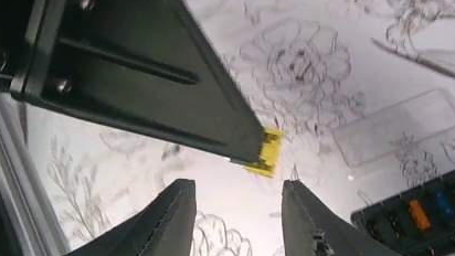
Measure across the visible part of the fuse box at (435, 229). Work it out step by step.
Real span ≈ 5.0 cm
Endpoints: (417, 186), (446, 255)
Apparent span = √((446 − 417)² + (255 − 186)²) = 75 px
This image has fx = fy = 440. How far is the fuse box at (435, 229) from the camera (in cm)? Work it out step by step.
Depth = focal length × real span ÷ apparent span = 440 × 5.0 ÷ 75 = 29.3 cm
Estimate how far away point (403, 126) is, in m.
0.355
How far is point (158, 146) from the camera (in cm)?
40.6
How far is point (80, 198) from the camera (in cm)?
40.2
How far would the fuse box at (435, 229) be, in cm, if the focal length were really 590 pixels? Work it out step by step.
Depth = focal length × real span ÷ apparent span = 590 × 5.0 ÷ 75 = 39.3 cm
